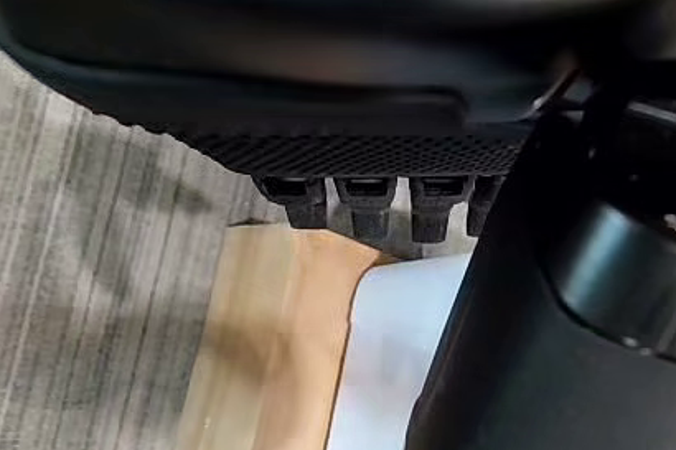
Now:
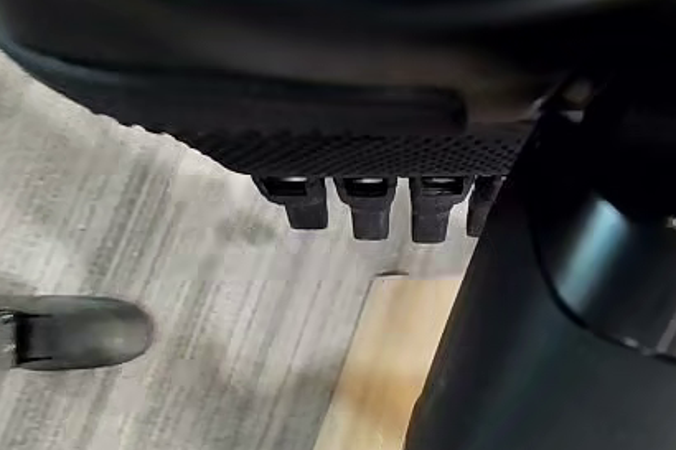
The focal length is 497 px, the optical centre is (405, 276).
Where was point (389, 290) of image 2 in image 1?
[242, 240]
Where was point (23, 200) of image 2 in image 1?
out of view
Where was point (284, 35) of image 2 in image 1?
on the gripper
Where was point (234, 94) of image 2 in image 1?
on the gripper
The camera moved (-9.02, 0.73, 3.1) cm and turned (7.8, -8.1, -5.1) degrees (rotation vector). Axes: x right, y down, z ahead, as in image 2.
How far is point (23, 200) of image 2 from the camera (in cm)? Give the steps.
Same point in image 1: out of view, so can't triangulate
Estimated depth ≈ 45.3 cm
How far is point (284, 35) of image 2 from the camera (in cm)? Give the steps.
Same point in image 1: it moves with the camera, so can't triangulate
Estimated depth ≈ 5.2 cm
